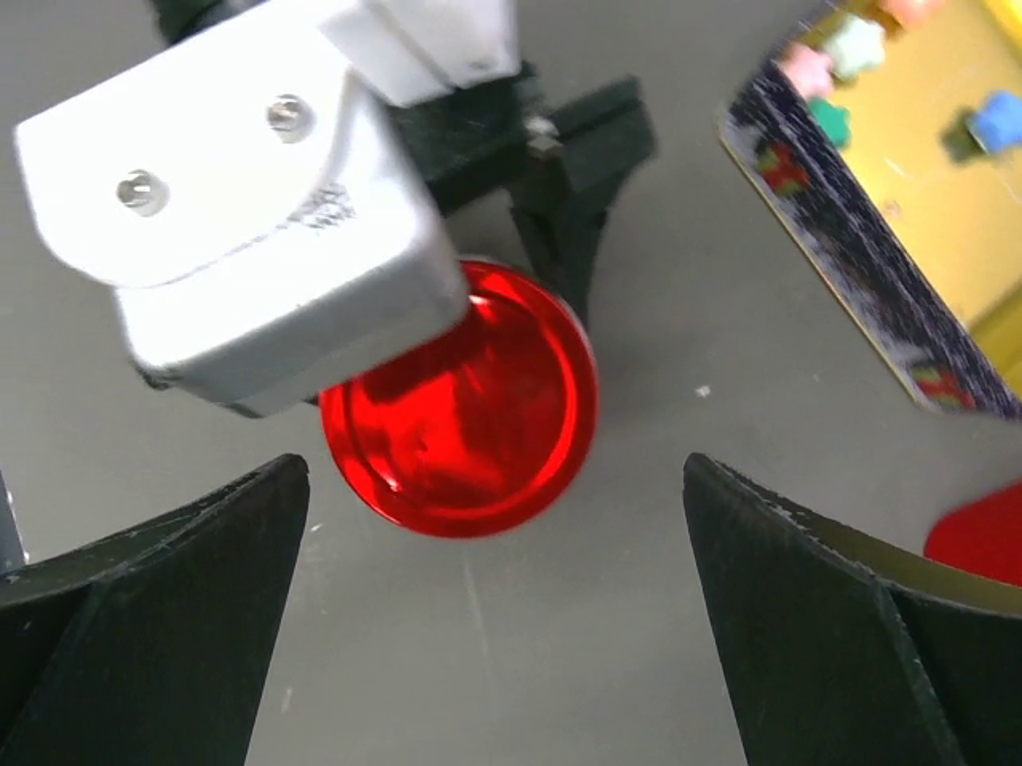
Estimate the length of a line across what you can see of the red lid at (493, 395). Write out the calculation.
Physical size ≈ 6.3 cm
Edges: (372, 507), (576, 320)
Size in pixels = √((576 - 372)² + (507 - 320)²) = 277 px
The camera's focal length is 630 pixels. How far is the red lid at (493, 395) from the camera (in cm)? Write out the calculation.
Depth = focal length × physical size / size in pixels = 630 × 6.3 / 277 = 14.3 cm
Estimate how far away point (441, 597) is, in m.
0.273
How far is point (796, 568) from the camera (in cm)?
9.4
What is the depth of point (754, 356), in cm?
27.5
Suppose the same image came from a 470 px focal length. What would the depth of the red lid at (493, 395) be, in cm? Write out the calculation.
Depth = focal length × physical size / size in pixels = 470 × 6.3 / 277 = 10.7 cm
